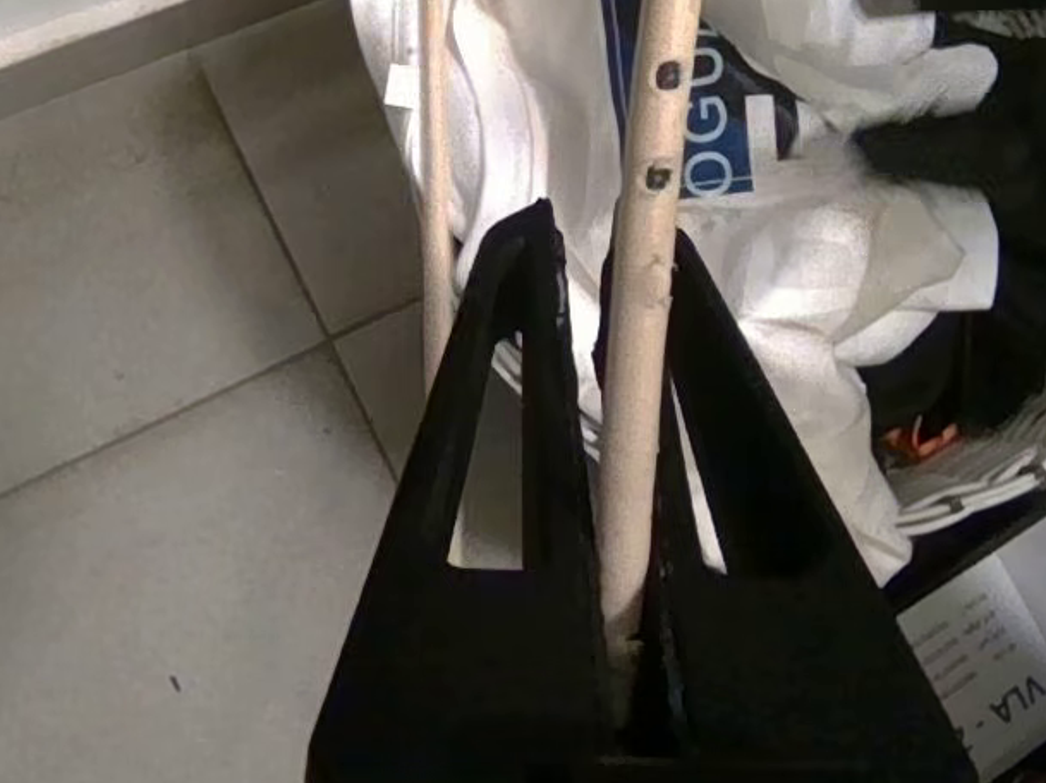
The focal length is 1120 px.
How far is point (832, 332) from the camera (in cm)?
43.5
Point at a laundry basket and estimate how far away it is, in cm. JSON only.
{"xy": [988, 471], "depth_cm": 52.3}
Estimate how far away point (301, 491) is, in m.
0.803
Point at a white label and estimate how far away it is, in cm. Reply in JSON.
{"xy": [988, 663], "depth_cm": 59.3}
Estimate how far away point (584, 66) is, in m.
0.421
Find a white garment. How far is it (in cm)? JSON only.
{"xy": [844, 251], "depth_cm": 38.2}
